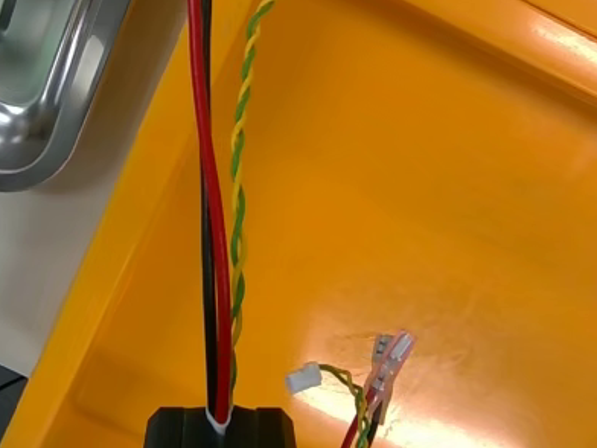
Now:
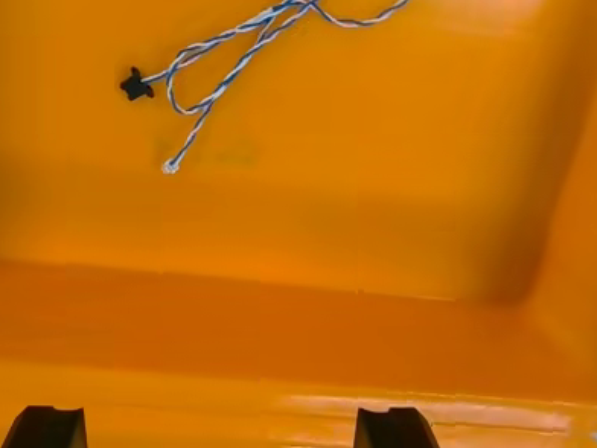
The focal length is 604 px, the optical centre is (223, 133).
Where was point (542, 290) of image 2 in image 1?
out of view
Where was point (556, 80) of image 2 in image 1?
out of view
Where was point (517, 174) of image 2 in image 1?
out of view
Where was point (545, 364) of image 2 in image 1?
out of view
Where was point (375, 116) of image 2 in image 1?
out of view
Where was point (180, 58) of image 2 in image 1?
out of view
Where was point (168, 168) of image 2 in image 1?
out of view
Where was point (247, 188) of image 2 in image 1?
out of view
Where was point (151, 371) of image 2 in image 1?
out of view
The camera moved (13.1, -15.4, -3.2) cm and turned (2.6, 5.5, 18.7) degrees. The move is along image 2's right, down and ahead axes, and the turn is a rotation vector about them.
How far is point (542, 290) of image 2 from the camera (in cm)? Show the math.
Match in image 1: out of view, so can't triangulate
Depth ~ 30.1 cm
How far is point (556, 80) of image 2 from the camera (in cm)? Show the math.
Match in image 1: out of view, so can't triangulate
Depth ~ 27.2 cm
